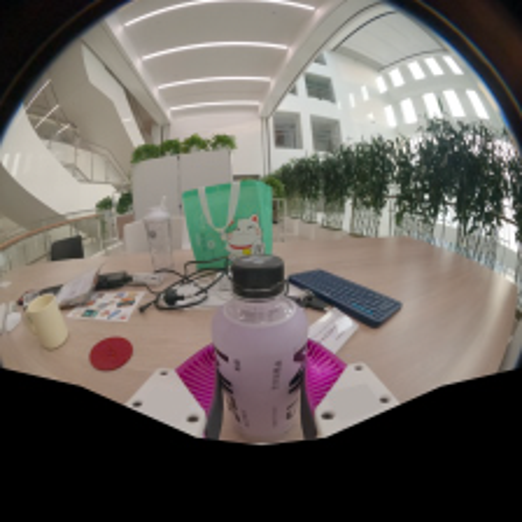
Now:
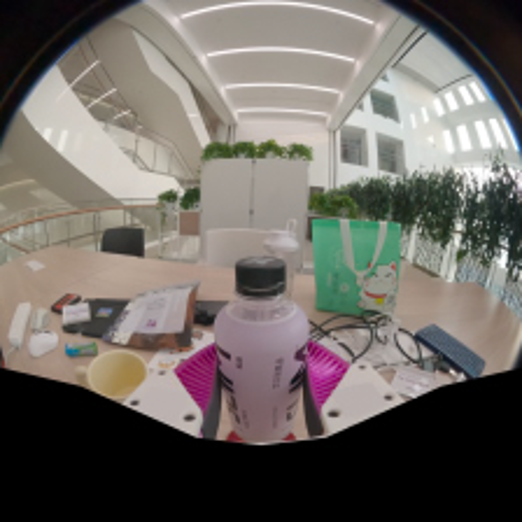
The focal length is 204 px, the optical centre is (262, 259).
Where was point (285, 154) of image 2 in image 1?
[208, 147]
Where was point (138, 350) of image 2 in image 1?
[63, 309]
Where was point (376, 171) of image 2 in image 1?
[310, 152]
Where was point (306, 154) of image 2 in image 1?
[229, 143]
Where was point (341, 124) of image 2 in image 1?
[273, 111]
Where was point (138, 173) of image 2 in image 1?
[78, 185]
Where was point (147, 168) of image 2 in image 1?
[87, 180]
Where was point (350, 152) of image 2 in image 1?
[286, 137]
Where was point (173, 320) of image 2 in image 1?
[84, 287]
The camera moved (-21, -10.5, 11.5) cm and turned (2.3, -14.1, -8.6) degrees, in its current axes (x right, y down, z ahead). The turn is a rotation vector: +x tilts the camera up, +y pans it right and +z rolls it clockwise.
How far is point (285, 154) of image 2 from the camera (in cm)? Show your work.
Match in image 1: (208, 147)
Lens distortion: too large to triangulate
Estimated depth ≈ 264.2 cm
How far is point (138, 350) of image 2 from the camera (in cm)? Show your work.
Match in image 1: (63, 309)
Lens distortion: too large to triangulate
Estimated depth ≈ 31.5 cm
